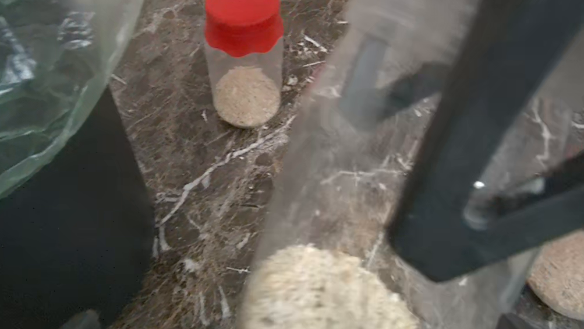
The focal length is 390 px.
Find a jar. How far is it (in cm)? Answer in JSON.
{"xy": [241, 3], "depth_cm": 33.3}
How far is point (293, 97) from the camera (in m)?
0.45
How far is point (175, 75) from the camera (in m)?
0.46
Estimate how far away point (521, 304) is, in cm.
32.0
